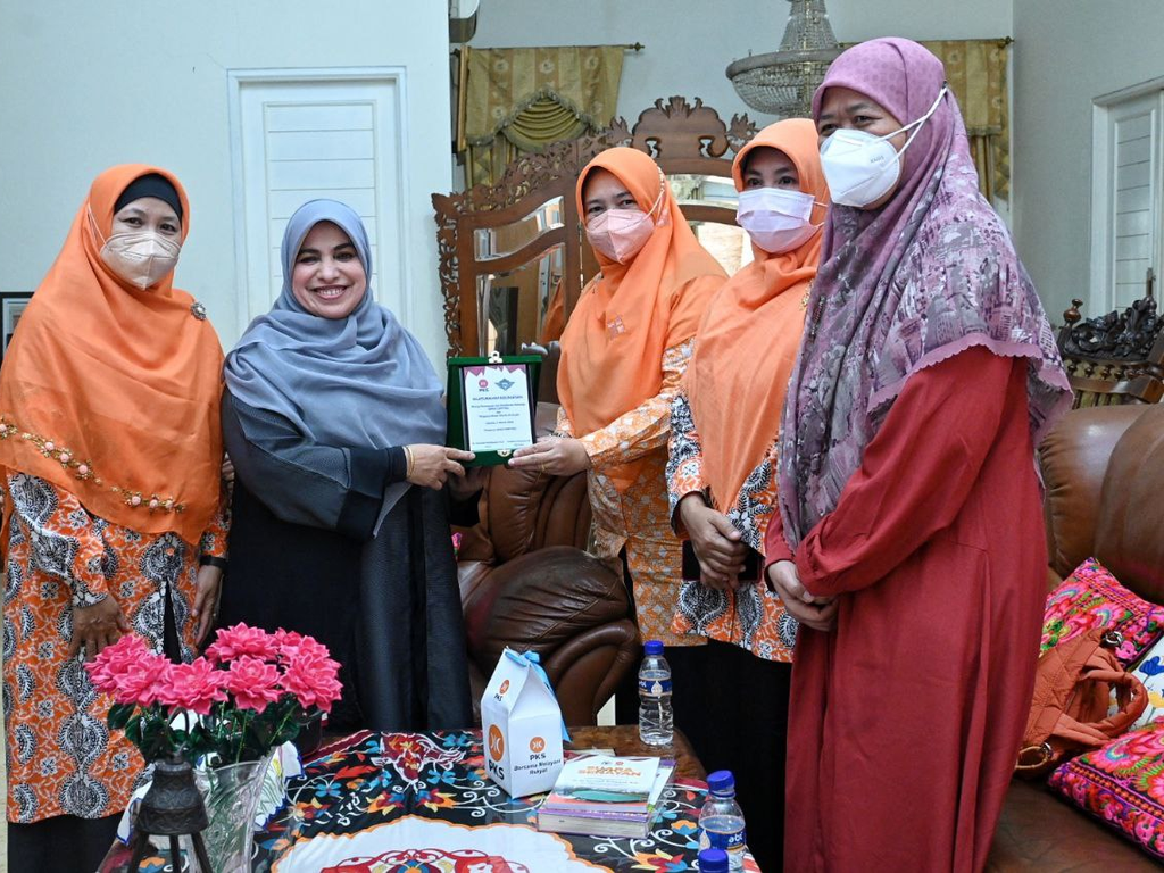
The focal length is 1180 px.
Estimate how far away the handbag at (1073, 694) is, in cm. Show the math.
Opposite edges: (1017, 757), (1148, 699)
Real span ≈ 23.0 cm
Apparent span = √((1148 − 1017)² + (757 − 699)²) = 143 px
Depth = focal length × real span / apparent span = 1180 × 23.0 / 143 = 189.8 cm
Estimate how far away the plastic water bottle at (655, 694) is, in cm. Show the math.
Opposite edges: (655, 639), (655, 748)
Real span ≈ 17.7 cm
Apparent span = 748 − 639 = 109 px
Depth = focal length × real span / apparent span = 1180 × 17.7 / 109 = 191.6 cm
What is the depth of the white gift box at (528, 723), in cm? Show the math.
Opposite edges: (507, 647), (519, 798)
Real span ≈ 21.6 cm
Apparent span = √((519 − 507)² + (798 − 647)²) = 151 px
Depth = focal length × real span / apparent span = 1180 × 21.6 / 151 = 168.8 cm
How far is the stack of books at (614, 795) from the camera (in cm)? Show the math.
Opposite edges: (543, 801), (660, 807)
Real span ≈ 15.9 cm
Apparent span = √((660 − 543)² + (807 − 801)²) = 117 px
Depth = focal length × real span / apparent span = 1180 × 15.9 / 117 = 160.4 cm
